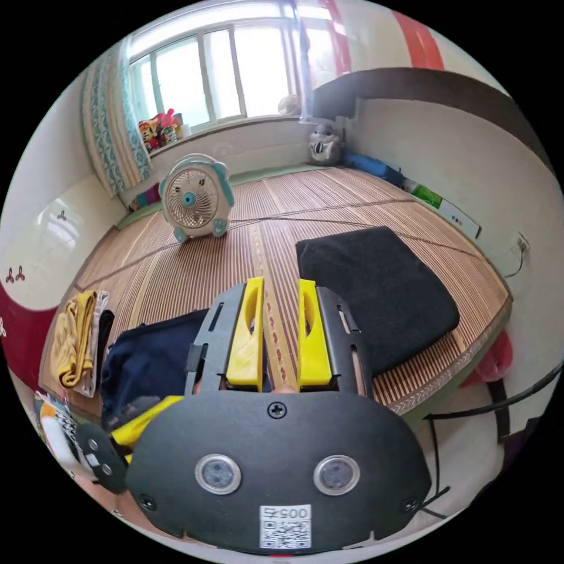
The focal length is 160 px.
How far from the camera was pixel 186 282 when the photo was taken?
1.567 feet

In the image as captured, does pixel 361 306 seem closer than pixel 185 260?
Yes

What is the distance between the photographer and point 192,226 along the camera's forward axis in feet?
1.914

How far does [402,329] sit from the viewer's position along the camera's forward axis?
0.267 metres

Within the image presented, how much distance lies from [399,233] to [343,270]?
365 millimetres

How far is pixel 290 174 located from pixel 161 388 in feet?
4.674

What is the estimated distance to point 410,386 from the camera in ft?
0.755

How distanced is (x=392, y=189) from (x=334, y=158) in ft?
2.157

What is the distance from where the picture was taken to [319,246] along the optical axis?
0.415 meters

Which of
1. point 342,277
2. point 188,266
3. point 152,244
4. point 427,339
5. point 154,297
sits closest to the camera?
point 427,339

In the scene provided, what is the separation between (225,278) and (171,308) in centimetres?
19.2

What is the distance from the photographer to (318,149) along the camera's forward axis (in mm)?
1126

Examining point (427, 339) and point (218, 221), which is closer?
point (427, 339)

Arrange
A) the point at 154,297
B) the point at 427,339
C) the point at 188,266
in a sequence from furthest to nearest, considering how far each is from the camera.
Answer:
the point at 188,266 > the point at 154,297 > the point at 427,339

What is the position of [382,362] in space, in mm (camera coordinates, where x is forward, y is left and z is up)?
(238, -171, -133)

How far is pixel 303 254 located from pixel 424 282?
12.43 inches

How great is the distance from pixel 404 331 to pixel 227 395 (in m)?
0.340

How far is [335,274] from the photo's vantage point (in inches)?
14.67

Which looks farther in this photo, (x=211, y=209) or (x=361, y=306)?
(x=211, y=209)

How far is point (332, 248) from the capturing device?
411mm

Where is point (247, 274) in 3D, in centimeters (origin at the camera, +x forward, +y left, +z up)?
(46.8, 10.8, 3.4)

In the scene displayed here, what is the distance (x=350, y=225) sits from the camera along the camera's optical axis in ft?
1.842

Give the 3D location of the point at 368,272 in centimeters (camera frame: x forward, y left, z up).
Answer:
(36.4, -20.4, 3.1)
